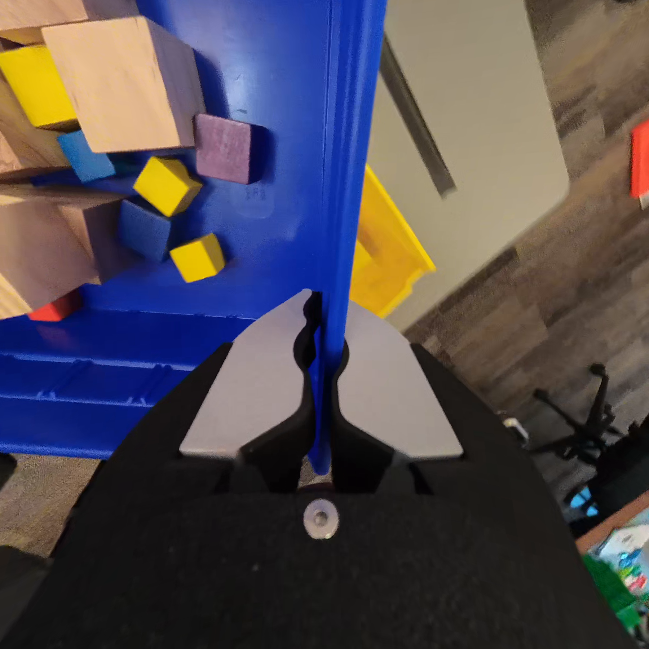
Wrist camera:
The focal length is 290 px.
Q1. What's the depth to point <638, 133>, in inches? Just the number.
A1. 45

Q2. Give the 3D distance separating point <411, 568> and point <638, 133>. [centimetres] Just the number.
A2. 185

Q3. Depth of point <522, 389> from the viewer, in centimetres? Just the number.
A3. 166

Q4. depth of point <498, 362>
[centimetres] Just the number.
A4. 153

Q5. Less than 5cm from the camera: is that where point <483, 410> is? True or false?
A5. False

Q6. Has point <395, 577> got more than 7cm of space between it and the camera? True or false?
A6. False

